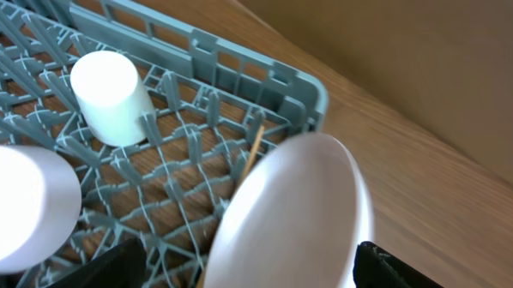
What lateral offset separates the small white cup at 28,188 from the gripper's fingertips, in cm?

Just about 18.5 cm to the left.

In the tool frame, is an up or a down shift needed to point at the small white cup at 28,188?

The gripper should go down.

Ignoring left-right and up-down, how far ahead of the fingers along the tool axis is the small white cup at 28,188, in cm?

That'd be 12.3 cm.

